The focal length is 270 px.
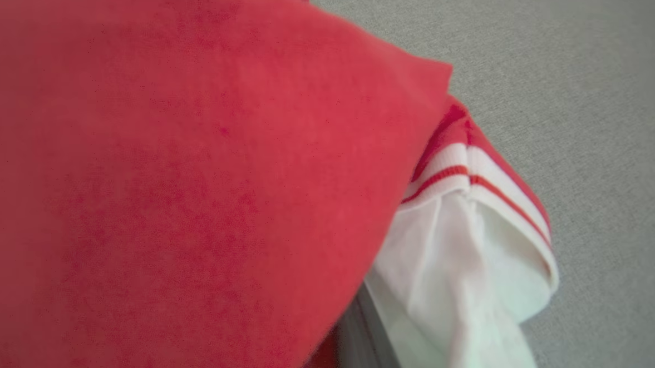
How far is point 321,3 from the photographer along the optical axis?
19.7 centimetres

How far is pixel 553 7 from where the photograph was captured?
22.3cm

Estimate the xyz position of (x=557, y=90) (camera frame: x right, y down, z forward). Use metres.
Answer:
(0.151, -0.061, 0.184)

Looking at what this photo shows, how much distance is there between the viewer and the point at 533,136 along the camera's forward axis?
16.7 cm

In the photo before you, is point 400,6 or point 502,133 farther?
point 400,6

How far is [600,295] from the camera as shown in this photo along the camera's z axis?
13.2 centimetres

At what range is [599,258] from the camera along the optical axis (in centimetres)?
14.0

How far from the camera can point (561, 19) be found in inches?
8.57

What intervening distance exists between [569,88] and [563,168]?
6.6 cm

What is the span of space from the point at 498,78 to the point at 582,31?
0.340 feet

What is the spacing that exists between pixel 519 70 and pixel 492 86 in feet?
0.093

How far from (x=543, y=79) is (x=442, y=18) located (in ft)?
0.263

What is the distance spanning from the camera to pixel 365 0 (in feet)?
0.662

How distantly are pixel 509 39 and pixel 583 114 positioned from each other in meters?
0.071

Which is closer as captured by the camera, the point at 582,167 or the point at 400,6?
the point at 582,167

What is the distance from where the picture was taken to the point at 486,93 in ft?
0.581

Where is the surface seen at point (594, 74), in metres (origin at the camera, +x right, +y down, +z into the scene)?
(0.186, -0.077, 0.194)

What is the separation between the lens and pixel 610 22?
22.4 cm

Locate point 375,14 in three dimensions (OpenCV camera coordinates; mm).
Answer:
(33, -117, 197)

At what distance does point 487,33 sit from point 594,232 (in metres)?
0.147
